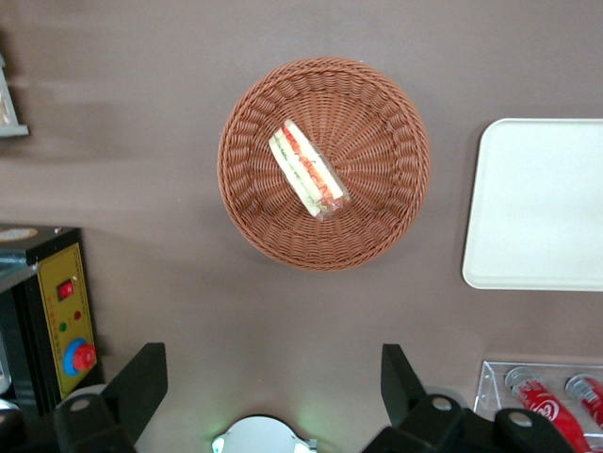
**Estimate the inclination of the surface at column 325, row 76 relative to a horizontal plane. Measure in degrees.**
66

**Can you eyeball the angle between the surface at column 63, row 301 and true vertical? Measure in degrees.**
2

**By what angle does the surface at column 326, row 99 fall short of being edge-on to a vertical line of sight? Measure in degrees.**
84

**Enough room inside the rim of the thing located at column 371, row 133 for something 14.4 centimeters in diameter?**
Yes.

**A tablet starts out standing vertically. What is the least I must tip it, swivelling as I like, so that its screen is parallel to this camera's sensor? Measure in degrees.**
74

